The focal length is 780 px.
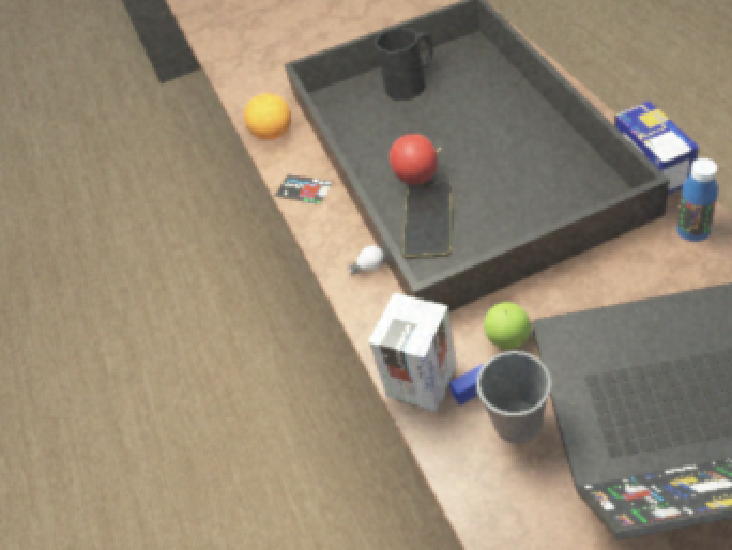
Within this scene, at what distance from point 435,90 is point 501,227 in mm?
366

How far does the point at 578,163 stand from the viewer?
1220 mm

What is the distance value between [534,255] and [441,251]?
0.14 meters

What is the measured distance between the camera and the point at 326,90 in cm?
146.2

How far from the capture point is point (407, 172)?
1.20 m

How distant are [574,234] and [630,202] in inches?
3.62

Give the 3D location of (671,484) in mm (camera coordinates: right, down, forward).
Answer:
(315, 215, 798)

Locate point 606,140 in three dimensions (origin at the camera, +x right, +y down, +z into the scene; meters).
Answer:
(0.375, -0.210, 1.177)

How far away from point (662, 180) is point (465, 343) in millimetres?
363

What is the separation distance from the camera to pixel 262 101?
1.35 meters

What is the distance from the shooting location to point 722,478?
77.8 centimetres

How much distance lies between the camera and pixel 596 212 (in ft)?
3.47

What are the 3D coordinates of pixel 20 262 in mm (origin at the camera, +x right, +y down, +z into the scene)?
(-955, -42, 2280)

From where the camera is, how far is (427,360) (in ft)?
3.00

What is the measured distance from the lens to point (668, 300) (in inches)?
40.04

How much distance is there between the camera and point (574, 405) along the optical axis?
3.119 feet
